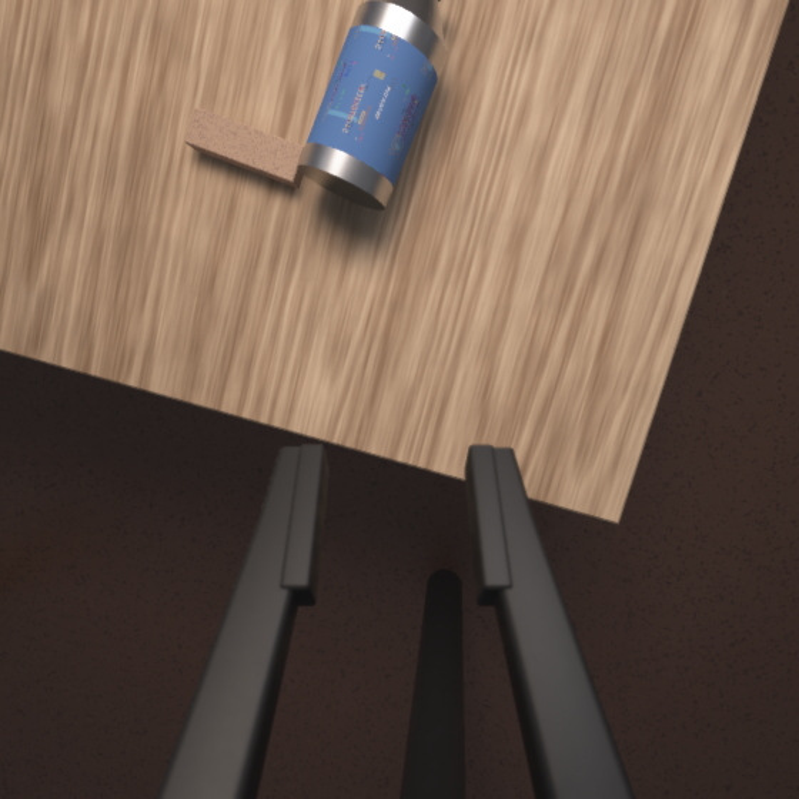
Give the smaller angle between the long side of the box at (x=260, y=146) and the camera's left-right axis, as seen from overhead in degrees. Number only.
21

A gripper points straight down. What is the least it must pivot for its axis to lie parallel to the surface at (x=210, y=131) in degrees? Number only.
90

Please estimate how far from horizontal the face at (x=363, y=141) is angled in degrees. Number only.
21

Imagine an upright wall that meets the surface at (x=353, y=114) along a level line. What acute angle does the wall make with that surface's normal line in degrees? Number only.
0

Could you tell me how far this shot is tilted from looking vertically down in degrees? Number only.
9

